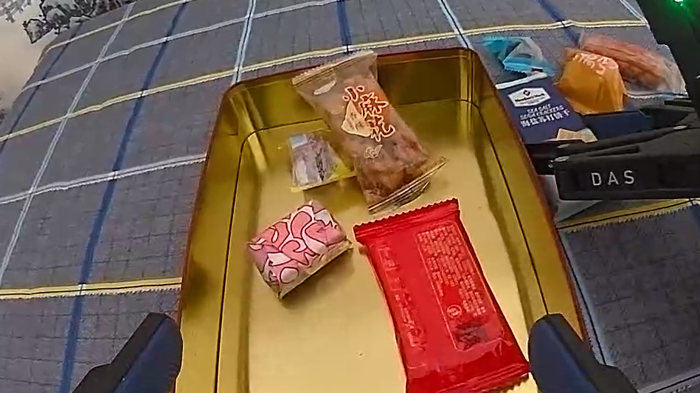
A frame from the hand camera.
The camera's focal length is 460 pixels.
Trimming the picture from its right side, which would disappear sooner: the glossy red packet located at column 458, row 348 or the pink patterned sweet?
The glossy red packet.
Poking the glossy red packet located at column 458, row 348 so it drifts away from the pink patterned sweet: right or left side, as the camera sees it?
Left.
